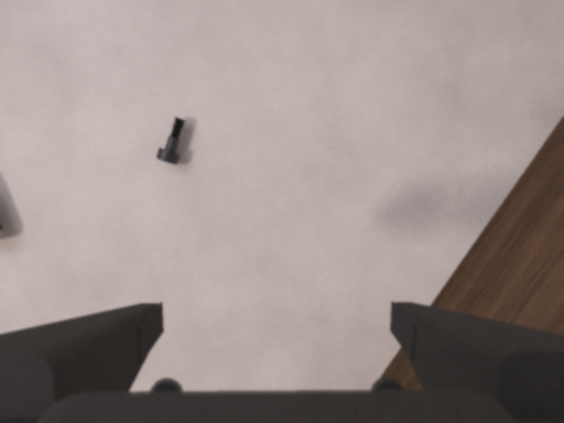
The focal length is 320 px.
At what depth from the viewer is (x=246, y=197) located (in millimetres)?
237

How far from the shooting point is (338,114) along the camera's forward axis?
23.2 cm

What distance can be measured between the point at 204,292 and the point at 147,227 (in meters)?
0.066

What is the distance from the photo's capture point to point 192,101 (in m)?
0.228

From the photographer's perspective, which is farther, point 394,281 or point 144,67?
point 394,281

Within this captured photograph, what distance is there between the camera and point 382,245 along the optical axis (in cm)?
24.5

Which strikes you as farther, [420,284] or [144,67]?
[420,284]

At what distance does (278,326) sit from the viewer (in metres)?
0.250

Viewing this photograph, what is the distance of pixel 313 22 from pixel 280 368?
26.3 centimetres

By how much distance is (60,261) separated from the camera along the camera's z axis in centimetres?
23.8

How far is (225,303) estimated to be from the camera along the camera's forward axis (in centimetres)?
24.6

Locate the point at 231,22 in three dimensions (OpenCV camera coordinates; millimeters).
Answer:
(-35, -133, 223)

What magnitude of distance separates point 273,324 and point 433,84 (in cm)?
21.8

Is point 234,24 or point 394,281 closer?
point 234,24

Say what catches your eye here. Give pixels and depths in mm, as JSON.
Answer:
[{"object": "bolt", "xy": [172, 144], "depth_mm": 220}]

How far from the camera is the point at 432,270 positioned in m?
0.248

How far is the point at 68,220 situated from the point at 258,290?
15.1cm

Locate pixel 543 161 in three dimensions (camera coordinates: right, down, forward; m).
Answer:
(0.517, -0.099, 0.625)
